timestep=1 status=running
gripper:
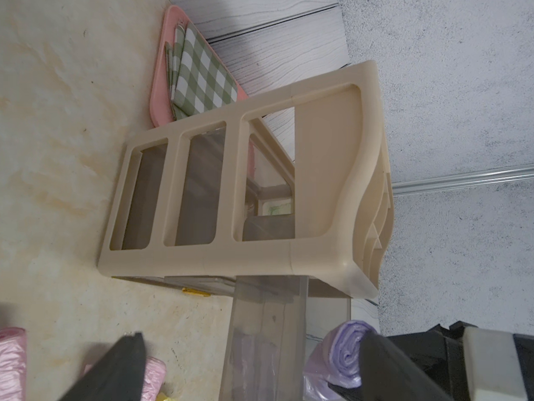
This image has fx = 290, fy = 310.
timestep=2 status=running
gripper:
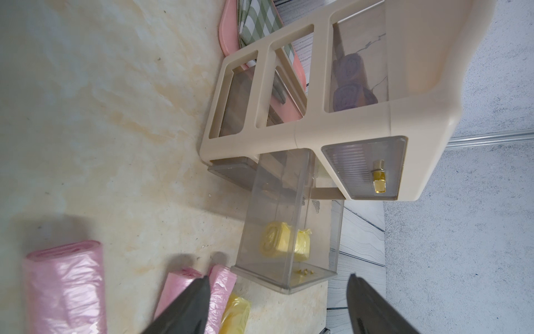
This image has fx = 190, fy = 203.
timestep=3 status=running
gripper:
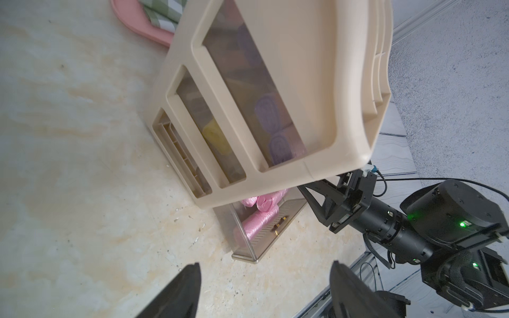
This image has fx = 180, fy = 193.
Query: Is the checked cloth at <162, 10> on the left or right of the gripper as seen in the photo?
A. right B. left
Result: B
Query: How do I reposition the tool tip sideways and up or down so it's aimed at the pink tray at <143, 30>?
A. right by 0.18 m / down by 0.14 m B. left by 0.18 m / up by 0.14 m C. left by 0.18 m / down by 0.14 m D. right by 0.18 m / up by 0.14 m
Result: B
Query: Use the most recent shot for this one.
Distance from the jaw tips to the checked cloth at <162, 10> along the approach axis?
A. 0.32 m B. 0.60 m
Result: A
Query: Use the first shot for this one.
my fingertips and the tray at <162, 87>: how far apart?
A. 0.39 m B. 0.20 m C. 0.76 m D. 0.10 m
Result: A
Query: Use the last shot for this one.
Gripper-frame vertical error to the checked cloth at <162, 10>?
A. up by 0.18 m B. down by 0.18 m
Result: A
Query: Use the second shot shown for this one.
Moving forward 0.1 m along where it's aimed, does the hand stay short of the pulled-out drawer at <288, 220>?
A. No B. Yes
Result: A
